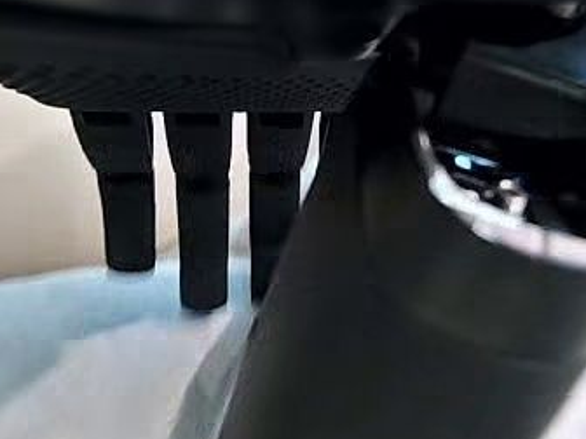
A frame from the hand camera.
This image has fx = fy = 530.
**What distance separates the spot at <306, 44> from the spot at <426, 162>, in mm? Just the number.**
20

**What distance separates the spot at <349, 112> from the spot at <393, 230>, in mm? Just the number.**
20

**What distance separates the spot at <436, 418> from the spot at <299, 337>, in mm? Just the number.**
21

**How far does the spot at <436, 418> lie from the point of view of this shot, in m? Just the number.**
0.07

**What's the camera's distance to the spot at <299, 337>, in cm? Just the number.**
8

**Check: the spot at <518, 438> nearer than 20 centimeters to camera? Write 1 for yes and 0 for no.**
1

